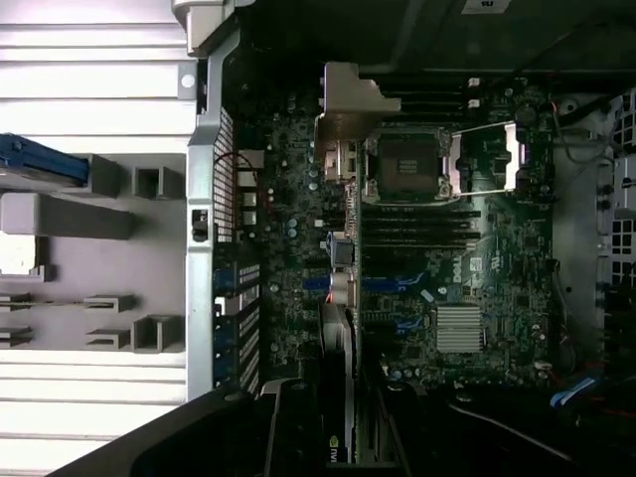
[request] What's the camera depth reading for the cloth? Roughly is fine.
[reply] I don't see the cloth anywhere in the frame.
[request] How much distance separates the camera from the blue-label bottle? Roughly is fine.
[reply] I don't see a blue-label bottle.
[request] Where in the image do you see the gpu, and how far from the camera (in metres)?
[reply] <338, 328>, 0.15 m
